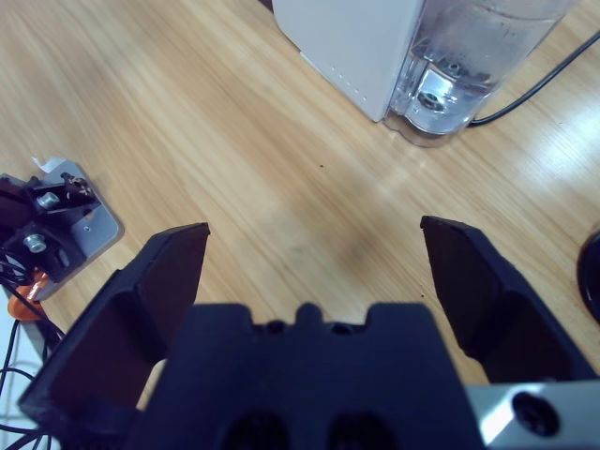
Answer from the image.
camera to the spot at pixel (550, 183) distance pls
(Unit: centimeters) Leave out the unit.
27.4

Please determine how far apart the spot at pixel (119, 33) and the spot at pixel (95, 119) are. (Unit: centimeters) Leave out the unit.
12.4

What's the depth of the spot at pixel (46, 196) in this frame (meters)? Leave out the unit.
0.253

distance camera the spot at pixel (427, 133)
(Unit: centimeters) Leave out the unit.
26.8

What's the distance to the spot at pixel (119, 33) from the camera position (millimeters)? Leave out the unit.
338

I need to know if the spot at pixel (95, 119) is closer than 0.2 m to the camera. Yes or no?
no

